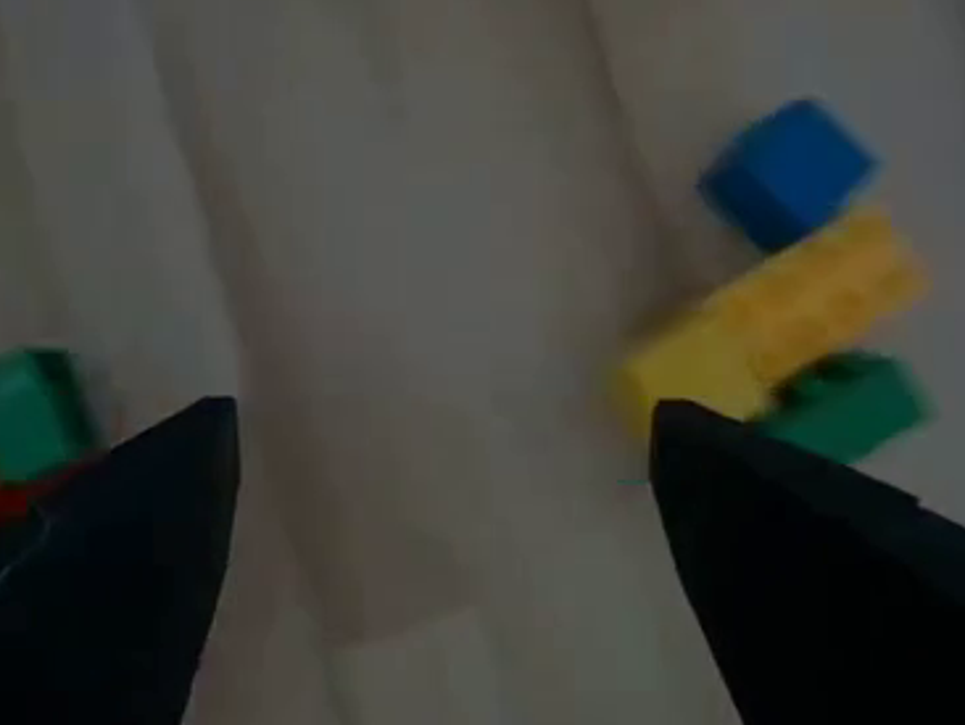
The estimated width of the yellow brick seen at (805, 304) is three centimetres.
The distance from the blue cube seen at (794, 164) to the green block seen at (22, 394) is twenty-two centimetres.
By my estimate, the yellow brick seen at (805, 304) is twenty-five centimetres from the camera.
